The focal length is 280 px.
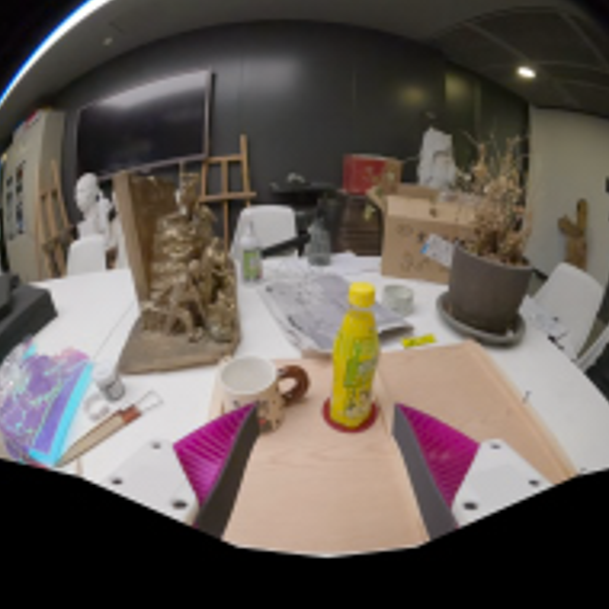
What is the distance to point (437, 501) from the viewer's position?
0.226 ft

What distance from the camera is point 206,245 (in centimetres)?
68.5

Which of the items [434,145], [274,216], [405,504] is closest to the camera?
[405,504]

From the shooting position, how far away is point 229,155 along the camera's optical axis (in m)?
2.107

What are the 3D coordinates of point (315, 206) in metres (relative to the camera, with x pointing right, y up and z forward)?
(0.090, 0.874, 2.405)

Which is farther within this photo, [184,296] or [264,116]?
[264,116]

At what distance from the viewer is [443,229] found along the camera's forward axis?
80.4 centimetres

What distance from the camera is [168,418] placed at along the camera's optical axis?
1.340 feet

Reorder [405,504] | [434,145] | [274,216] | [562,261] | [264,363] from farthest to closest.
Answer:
[562,261], [434,145], [274,216], [264,363], [405,504]

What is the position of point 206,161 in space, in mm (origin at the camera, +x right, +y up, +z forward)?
(-860, 1211, 2074)

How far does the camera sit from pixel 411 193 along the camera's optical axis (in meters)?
0.940

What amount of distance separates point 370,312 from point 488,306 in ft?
1.378

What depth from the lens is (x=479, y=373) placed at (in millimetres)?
491

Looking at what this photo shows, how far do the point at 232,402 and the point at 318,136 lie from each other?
240.7 centimetres

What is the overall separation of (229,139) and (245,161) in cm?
27.5

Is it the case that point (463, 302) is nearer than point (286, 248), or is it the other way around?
point (463, 302)

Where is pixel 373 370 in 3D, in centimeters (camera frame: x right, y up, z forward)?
(9.0, -8.7, 35.6)

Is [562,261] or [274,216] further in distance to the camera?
[562,261]

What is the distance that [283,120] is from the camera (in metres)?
2.035

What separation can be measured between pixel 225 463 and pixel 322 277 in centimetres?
81.6

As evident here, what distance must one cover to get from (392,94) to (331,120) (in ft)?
2.288

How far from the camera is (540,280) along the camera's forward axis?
2892 mm

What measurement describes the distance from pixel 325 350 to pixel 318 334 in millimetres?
75
